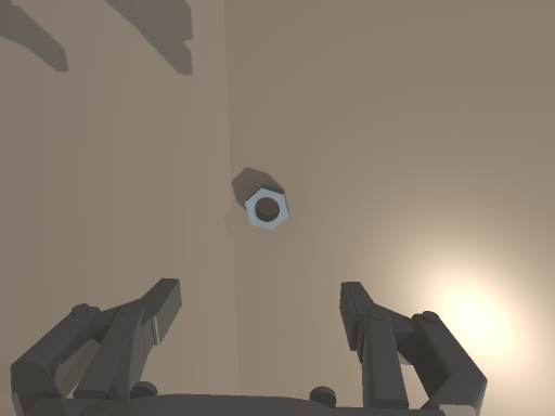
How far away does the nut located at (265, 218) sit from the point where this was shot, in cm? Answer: The depth is 21.4 centimeters.
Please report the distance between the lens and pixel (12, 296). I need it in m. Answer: Approximately 0.255 meters.
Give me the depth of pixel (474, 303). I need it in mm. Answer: I'd estimate 230 millimeters.
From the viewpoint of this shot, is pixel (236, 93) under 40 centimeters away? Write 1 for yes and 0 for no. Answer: 1
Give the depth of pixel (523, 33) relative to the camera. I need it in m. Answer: Roughly 0.179 meters from the viewpoint.
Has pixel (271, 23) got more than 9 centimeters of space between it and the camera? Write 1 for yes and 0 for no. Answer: 1
